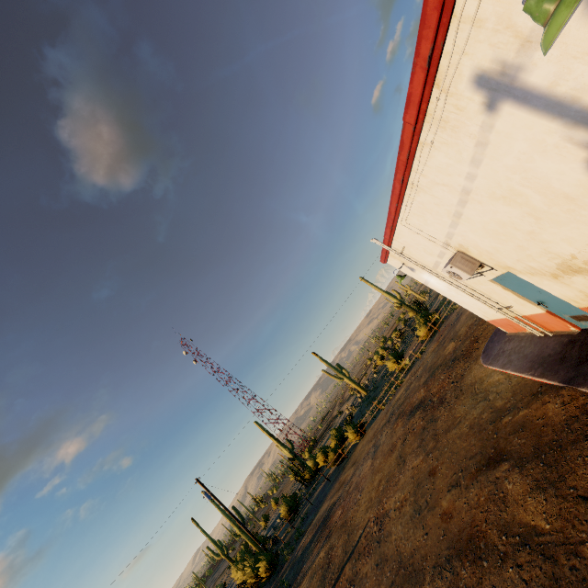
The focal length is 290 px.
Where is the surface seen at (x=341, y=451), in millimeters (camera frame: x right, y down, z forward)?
(3981, 13256, 24734)

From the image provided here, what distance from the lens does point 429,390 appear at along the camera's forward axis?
14.2 meters

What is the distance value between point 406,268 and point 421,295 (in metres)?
62.2

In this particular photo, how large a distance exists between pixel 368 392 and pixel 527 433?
35.1 m

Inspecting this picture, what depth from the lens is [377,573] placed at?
27.0 ft

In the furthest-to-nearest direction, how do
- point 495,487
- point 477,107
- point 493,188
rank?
point 495,487 → point 493,188 → point 477,107

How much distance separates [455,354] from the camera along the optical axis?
46.7 feet

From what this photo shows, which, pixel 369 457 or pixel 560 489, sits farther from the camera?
pixel 369 457

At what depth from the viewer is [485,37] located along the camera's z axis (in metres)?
2.67

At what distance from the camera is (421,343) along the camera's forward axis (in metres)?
26.7

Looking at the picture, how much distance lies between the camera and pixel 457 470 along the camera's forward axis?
7.82 metres

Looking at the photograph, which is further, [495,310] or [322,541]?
[322,541]

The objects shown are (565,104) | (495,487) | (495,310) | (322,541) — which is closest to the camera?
(565,104)

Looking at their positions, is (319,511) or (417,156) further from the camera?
(319,511)

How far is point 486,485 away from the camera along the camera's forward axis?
6410mm

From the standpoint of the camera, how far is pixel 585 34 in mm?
2254

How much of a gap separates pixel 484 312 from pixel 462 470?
494 cm

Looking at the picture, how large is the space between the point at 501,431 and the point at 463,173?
6.38m

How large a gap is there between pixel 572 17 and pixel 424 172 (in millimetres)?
2772

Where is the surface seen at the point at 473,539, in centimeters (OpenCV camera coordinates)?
(355, 486, 581)

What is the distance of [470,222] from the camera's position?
18.1 feet

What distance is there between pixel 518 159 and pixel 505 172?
310mm

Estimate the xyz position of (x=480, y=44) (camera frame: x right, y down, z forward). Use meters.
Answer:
(1.74, -2.33, 2.75)
